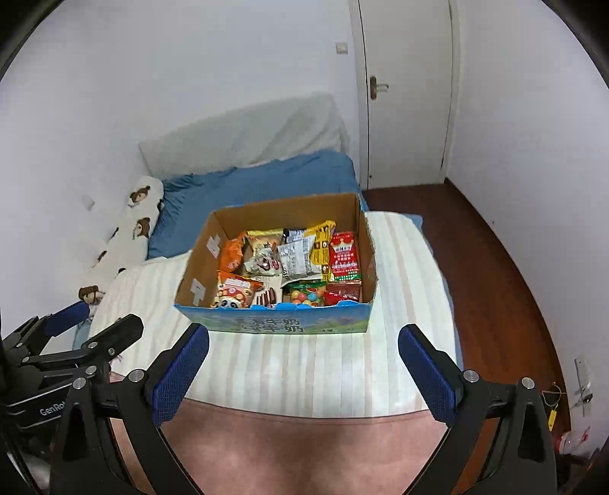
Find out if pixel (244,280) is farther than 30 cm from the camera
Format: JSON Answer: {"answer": true}
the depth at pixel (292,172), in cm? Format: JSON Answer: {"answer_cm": 131.1}
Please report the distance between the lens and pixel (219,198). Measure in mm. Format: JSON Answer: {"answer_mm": 1252}
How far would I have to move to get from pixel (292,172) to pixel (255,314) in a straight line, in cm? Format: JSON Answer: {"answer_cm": 113.7}
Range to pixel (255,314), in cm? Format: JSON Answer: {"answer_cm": 33.1}
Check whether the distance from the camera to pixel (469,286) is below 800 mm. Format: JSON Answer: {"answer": false}
